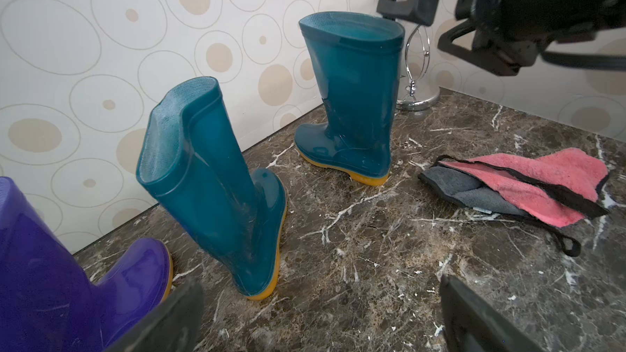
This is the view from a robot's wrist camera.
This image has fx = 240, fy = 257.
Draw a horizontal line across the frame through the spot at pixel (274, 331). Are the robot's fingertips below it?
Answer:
no
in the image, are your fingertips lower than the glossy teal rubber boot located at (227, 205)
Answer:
yes
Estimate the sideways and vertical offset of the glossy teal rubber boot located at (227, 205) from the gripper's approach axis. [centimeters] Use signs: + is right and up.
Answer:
-9.6, -6.2
